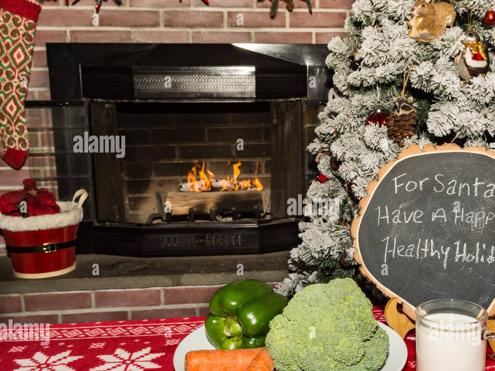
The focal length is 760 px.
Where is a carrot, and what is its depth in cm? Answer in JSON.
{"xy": [219, 362], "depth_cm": 86.5}
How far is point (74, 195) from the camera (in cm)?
182.4
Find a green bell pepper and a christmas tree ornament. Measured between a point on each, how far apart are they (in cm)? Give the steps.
Green bell pepper: at (242, 314), depth ≈ 91.2 cm
Christmas tree ornament: at (402, 115), depth ≈ 129.0 cm
Gap in the image plane ≈ 38.0 cm
Depth gap = 129.0 − 91.2 = 37.8 cm
Total distance = √(gap in the image plane² + depth gap²) = √(38.0² + 37.8²) = 53.6 cm
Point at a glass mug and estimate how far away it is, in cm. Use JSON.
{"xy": [455, 347], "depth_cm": 84.9}
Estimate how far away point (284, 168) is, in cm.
187.2
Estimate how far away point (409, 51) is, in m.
1.283
